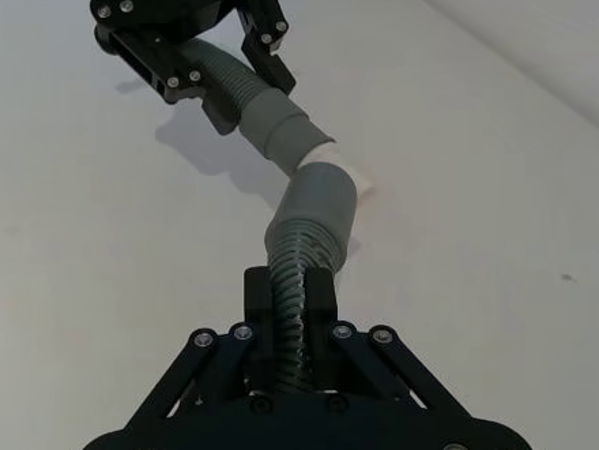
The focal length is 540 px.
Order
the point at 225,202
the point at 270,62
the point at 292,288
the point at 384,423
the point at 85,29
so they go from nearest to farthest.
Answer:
the point at 384,423, the point at 292,288, the point at 270,62, the point at 225,202, the point at 85,29

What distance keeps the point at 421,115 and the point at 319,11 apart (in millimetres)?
196

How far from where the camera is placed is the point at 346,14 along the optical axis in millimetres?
565

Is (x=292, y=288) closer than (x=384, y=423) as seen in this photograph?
No

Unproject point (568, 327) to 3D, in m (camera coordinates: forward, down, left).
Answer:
(0.305, 0.057, -0.149)

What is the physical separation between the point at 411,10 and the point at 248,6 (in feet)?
1.305

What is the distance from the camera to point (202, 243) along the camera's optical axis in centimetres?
30.5

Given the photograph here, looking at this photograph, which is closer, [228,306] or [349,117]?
[228,306]

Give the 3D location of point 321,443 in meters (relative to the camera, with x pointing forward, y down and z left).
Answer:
(0.106, 0.043, -0.004)

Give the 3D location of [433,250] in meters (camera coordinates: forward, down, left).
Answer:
(0.338, 0.016, -0.083)

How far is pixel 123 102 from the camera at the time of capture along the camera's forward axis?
0.391 m

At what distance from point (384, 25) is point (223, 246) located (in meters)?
0.354

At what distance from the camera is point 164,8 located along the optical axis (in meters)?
0.222

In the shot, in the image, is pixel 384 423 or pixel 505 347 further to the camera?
pixel 505 347

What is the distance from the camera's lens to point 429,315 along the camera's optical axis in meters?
0.304

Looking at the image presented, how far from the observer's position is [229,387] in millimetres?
137

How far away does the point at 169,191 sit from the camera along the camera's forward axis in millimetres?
331

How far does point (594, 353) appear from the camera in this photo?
295mm

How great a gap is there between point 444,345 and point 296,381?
6.33 inches

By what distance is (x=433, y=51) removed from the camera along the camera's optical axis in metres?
0.520

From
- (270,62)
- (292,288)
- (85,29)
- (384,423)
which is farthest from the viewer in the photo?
(85,29)

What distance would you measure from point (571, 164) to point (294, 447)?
1.255ft

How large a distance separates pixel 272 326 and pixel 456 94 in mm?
375
